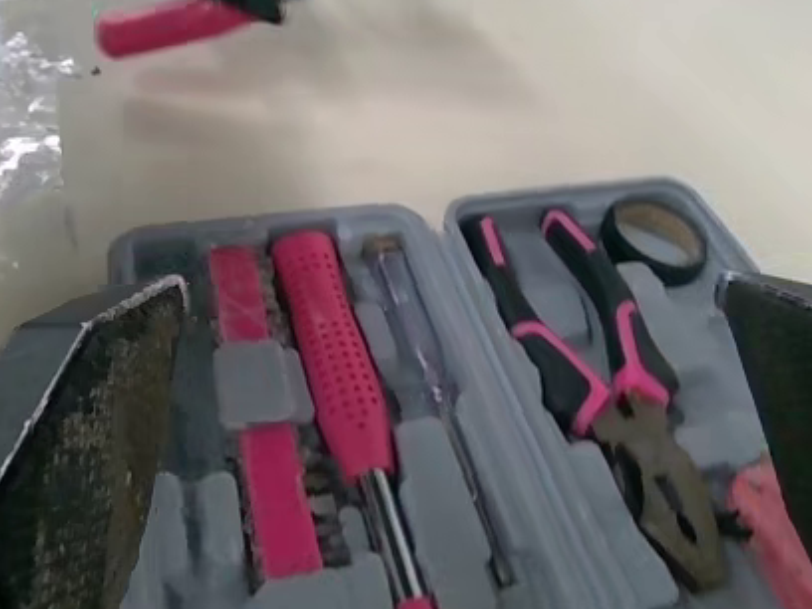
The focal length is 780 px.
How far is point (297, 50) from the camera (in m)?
0.411
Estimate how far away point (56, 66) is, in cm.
38.5
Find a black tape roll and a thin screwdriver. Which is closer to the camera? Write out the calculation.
Black tape roll: at (637, 213), depth ≈ 31.2 cm
Thin screwdriver: at (176, 22), depth ≈ 35.6 cm
Comparison: 31.2 < 35.6
Answer: black tape roll
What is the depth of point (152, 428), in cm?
8.8
